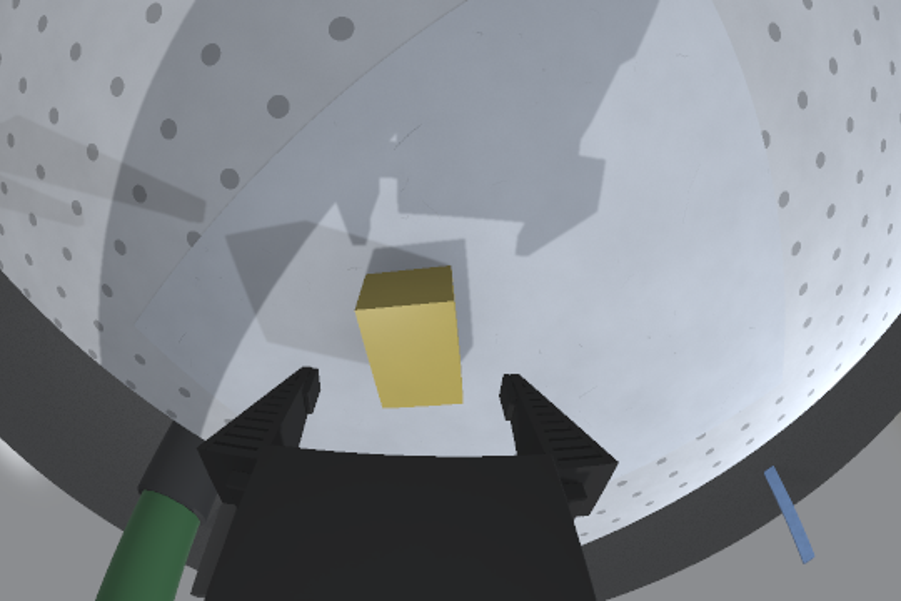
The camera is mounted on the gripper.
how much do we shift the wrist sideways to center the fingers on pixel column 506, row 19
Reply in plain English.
That's 0.035m right.
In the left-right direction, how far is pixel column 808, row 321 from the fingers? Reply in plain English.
Around 0.296m right.
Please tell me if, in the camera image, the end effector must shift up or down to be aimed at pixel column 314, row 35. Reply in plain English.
Direction: up.
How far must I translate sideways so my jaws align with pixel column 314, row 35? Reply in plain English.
It's 0.038m left.
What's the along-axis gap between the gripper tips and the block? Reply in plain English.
The block is 0.031m ahead.
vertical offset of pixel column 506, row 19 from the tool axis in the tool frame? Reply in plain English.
0.130m up.
